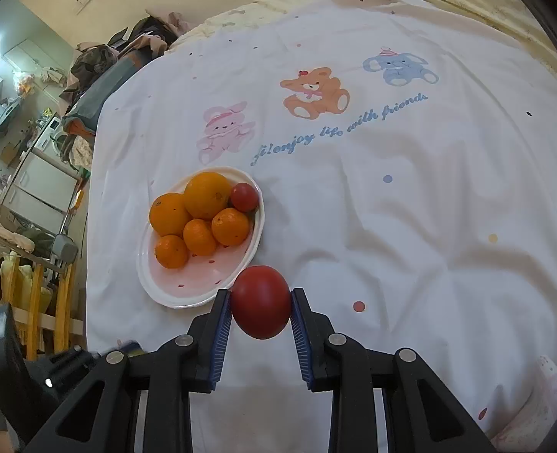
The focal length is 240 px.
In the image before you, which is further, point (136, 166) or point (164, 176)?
point (136, 166)

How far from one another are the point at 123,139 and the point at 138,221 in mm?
262

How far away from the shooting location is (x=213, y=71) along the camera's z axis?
473mm

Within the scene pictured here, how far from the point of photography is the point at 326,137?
11.15 inches

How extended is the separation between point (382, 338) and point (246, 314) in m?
0.126

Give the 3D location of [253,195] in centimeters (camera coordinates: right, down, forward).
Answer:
(-2.7, -3.5, 25.8)

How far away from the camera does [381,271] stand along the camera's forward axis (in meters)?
0.192

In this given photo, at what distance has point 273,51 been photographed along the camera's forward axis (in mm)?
435

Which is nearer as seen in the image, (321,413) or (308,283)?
(321,413)

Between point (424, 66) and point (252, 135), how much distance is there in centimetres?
31.4

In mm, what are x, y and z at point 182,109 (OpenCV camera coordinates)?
(-208, -263, 449)

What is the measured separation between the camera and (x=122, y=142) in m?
0.443

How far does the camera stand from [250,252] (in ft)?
0.784

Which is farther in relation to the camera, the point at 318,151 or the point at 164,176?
the point at 164,176

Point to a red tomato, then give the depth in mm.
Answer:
(261, 301), 101 mm

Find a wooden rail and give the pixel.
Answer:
(35, 300)

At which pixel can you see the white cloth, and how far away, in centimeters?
(404, 225), 20.2 centimeters

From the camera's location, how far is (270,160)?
29.9 cm

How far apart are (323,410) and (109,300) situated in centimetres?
33.4

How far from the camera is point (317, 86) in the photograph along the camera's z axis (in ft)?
1.089
